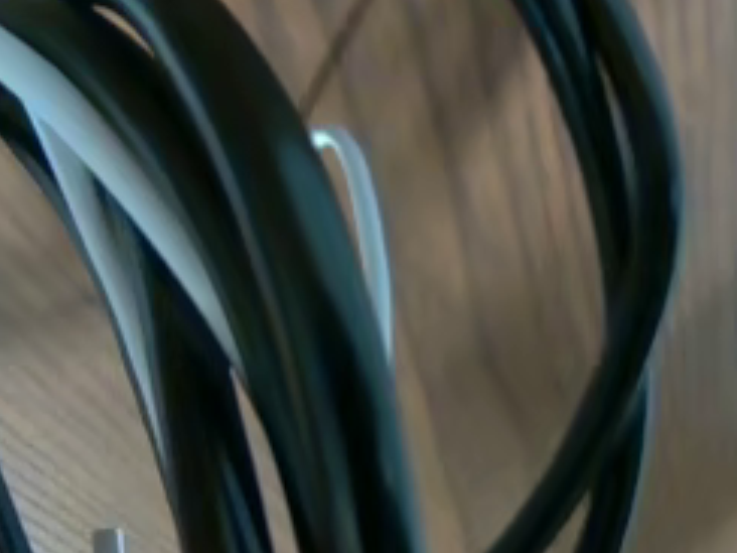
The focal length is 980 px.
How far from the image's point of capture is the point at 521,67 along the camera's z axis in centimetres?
20.1

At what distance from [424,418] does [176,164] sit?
20.7cm

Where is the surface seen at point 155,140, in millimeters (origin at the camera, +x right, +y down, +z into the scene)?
(-14, -9, 67)

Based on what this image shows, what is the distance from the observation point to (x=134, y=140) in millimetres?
67

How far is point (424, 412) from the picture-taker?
26.4 cm

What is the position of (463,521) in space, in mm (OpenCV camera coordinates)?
(30, 79, 312)

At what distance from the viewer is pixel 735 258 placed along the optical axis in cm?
28.1

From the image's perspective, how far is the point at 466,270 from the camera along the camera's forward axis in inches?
9.20

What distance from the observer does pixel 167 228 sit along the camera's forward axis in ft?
0.218

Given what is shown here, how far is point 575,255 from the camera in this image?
0.248m

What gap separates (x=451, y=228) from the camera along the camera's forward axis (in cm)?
22.2

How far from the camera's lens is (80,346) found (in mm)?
198

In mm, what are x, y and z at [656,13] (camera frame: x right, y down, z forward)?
(60, -54, 208)

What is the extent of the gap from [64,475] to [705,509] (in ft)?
0.893
